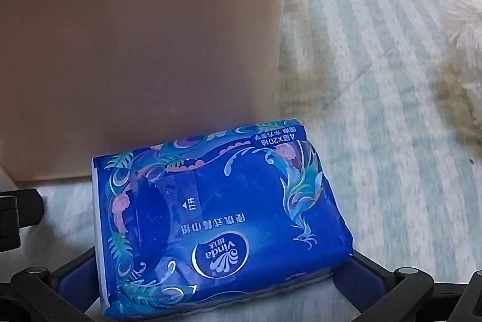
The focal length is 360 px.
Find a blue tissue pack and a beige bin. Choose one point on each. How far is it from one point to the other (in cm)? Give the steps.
Blue tissue pack: at (209, 221), depth ≈ 11.4 cm
Beige bin: at (120, 20), depth ≈ 10.6 cm
Gap across the image ≈ 7.0 cm
Depth gap = 11.4 − 10.6 = 0.8 cm
Total distance = √(gap across the image² + depth gap²) = √(7.0² + 0.8²) = 7.0 cm
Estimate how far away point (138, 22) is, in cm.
10.8
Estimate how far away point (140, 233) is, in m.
0.113
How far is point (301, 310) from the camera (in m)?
0.139
